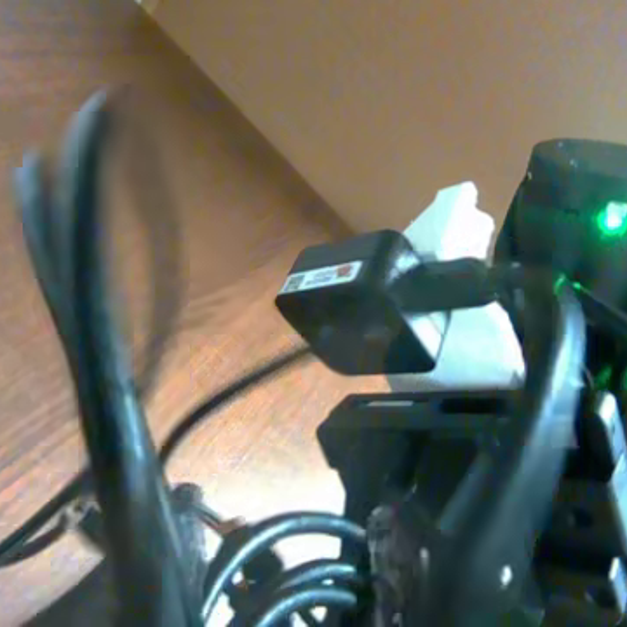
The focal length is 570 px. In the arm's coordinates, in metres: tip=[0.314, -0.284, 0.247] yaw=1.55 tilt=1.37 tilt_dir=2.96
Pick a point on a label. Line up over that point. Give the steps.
Label: pixel (333, 276)
Going straight down, the gripper lands: below the image
Error right in the image ≈ 0.014 m
Error up in the image ≈ 0.082 m
Image right, in the arm's axes = (cos(yaw), sin(yaw)) = (cos(1.55), sin(1.55)) = (0.021, 1.000)
Image up, in the arm's axes = (-sin(yaw), cos(yaw)) = (-1.000, 0.021)
Move = error right * image right + error up * image up = 0.014 * (0.021, 1.000) + 0.082 * (-1.000, 0.021) = (-0.082, 0.016) m
Target = tip + move = (0.314, -0.284) + (-0.082, 0.016) = (0.232, -0.268) m
Distance to move = sqrt((-0.082)^2 + 0.016^2) = 0.084 m
Lined up to begin with (within 0.02 m)? 0.084 >= 0.02, so no
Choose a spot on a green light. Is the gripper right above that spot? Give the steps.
Green light: pixel (612, 218)
Going straight down, the gripper lands: below the image
Error right in the image ≈ 0.095 m
Error up in the image ≈ 0.121 m
Image right, in the arm's axes = (cos(yaw), sin(yaw)) = (cos(1.55), sin(1.55)) = (0.021, 1.000)
Image up, in the arm's axes = (-sin(yaw), cos(yaw)) = (-1.000, 0.021)
Move = error right * image right + error up * image up = 0.095 * (0.021, 1.000) + 0.121 * (-1.000, 0.021) = (-0.119, 0.098) m
Target = tip + move = (0.314, -0.284) + (-0.119, 0.098) = (0.195, -0.186) m
Distance to move = sqrt((-0.119)^2 + 0.098^2) = 0.154 m
Lined up (within 0.02 m)? 0.154 >= 0.02, so no
